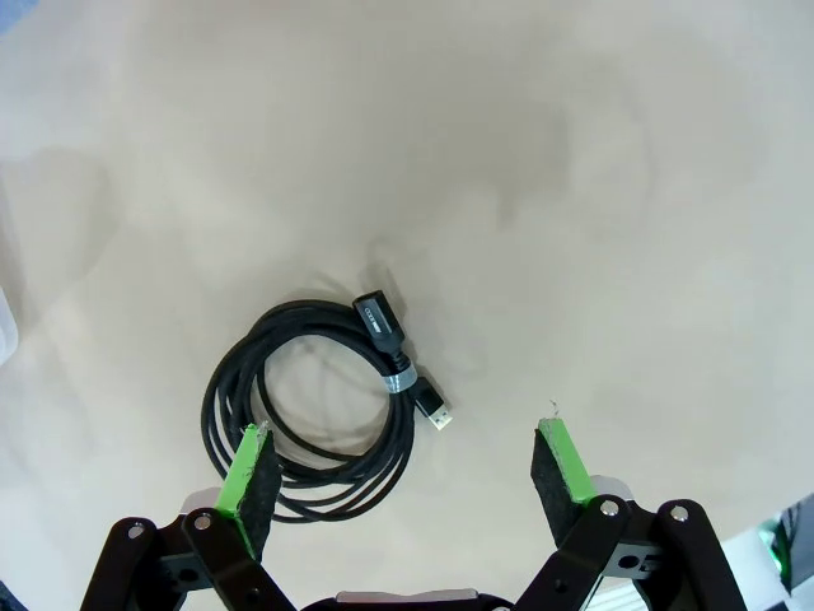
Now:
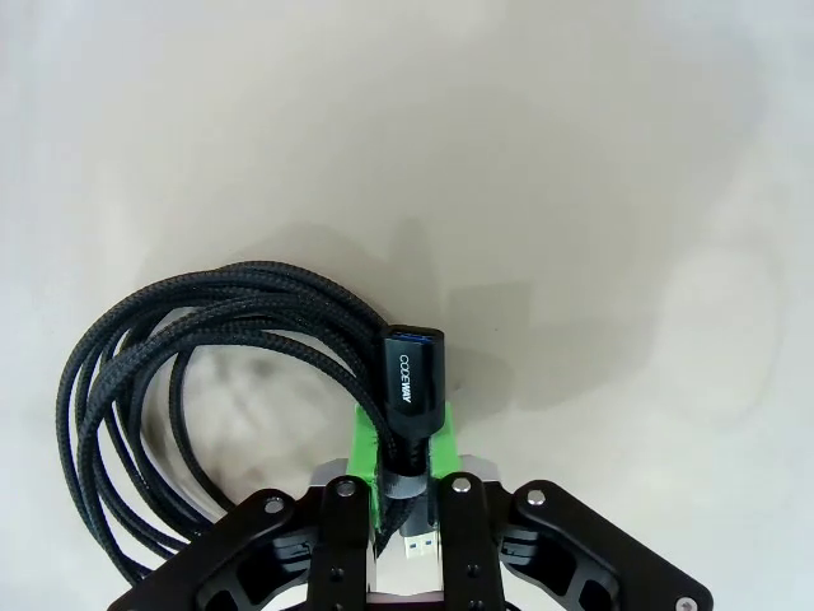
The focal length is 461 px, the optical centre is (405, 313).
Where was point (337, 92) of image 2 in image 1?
[318, 178]
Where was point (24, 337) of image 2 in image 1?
[183, 382]
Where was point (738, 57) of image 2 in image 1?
[536, 41]
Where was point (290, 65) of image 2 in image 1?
[288, 173]
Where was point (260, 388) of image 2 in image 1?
[338, 350]
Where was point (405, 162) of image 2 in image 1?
[366, 200]
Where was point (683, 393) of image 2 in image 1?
[595, 262]
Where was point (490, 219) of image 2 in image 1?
[422, 210]
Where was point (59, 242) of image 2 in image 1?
[192, 314]
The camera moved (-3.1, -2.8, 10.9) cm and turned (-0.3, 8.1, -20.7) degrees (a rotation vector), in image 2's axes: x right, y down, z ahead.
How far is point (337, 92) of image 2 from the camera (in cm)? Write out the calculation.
Match in image 1: (318, 178)
Lens distortion: too large to triangulate
Depth ≈ 12.2 cm
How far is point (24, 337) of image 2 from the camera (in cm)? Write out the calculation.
Match in image 1: (183, 382)
Lens distortion: too large to triangulate
Depth ≈ 14.5 cm
